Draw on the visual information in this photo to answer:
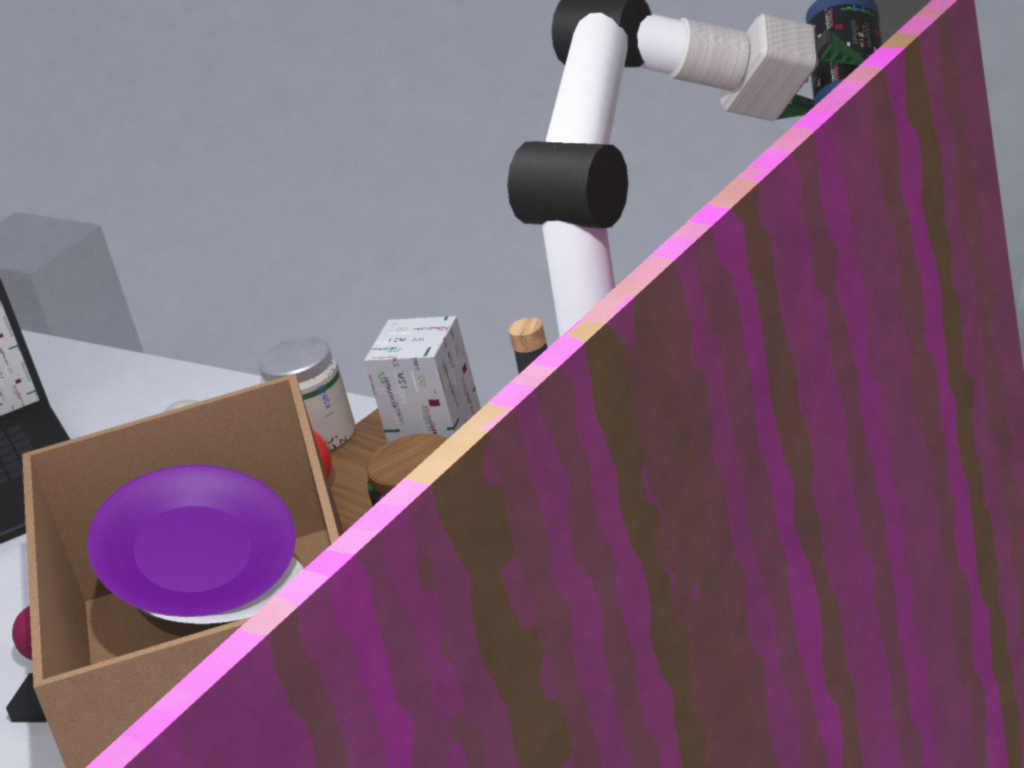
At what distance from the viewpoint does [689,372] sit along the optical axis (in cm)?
162.4

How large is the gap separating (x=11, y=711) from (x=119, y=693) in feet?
0.933

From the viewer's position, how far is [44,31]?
5.931 meters

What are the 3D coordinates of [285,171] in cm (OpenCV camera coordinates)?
(-45.3, -42.5, 489.8)

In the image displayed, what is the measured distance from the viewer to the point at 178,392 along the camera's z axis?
2.649 metres

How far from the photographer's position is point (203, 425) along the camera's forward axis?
7.408 feet

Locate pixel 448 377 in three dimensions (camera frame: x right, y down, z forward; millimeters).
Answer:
(-57, -6, 2214)

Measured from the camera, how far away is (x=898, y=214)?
71.78 inches

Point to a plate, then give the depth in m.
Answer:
(191, 540), 2.191 m

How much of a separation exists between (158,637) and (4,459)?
16.83 inches

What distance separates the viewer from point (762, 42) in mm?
2206

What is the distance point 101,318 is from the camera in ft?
12.980

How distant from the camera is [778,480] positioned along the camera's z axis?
1738 mm

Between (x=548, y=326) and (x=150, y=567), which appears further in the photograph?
(x=548, y=326)

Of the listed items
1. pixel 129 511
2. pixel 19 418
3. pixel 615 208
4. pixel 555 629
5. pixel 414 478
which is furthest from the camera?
pixel 19 418

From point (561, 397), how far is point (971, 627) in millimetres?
651

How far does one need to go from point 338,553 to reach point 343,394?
1.084 metres

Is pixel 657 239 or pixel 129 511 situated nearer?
pixel 129 511
